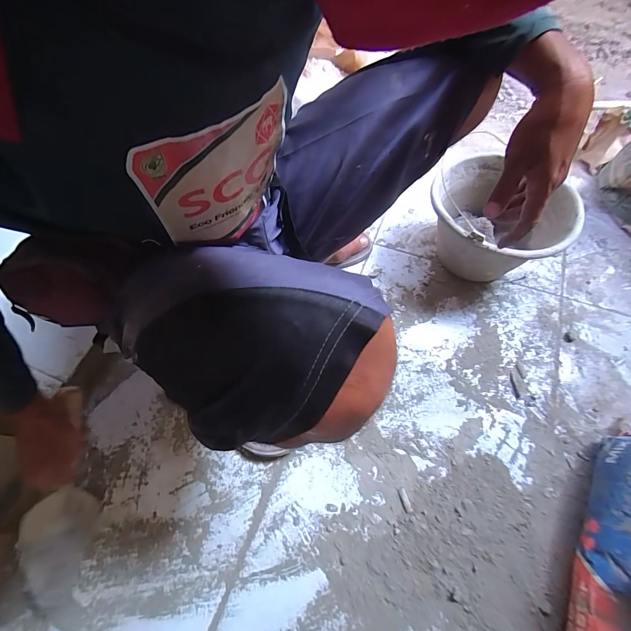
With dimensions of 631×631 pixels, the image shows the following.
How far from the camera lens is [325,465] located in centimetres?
53.2

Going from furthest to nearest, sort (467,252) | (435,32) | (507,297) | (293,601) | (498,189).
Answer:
(507,297)
(467,252)
(293,601)
(498,189)
(435,32)

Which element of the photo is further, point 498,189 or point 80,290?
point 498,189

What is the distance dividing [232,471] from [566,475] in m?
0.53

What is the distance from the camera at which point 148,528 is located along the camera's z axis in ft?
1.64

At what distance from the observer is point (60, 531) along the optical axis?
1.577 feet

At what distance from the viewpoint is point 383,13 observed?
5.01 inches

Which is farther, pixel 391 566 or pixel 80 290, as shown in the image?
pixel 391 566

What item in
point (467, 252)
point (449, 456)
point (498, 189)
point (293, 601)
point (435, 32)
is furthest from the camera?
point (467, 252)

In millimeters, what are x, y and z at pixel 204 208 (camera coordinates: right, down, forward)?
(-96, -92, 280)

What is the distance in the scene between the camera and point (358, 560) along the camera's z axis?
469mm

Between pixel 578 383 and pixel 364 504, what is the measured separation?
1.422 ft

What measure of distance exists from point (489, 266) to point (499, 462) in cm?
34.6

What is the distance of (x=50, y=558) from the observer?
470 mm

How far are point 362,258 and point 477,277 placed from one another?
236 millimetres

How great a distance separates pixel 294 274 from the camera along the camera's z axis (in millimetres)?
201

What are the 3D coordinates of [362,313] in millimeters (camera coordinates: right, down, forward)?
(26, -1, 183)

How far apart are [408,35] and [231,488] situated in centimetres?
57.9

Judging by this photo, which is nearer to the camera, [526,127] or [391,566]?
[526,127]

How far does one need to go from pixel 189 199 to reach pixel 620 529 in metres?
0.63

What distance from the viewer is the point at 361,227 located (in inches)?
18.60

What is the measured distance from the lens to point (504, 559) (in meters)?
0.46

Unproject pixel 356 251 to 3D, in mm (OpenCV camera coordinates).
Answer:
(89, -139, 704)
